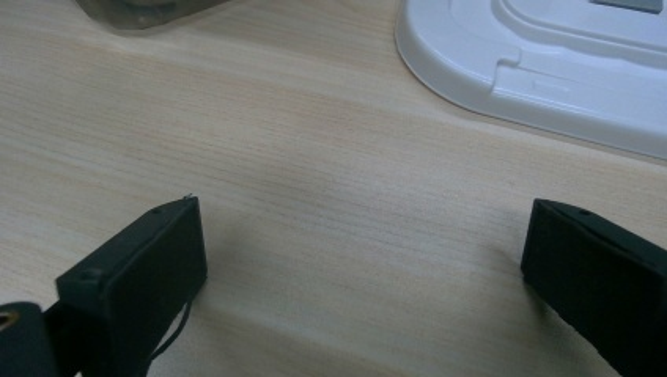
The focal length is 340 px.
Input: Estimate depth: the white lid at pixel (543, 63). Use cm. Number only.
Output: 12
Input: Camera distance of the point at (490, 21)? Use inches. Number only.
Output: 5
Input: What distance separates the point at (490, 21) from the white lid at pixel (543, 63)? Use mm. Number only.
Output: 27
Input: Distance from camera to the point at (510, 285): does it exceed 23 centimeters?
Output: no
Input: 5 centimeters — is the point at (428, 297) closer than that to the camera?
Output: no
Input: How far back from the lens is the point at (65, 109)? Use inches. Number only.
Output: 5
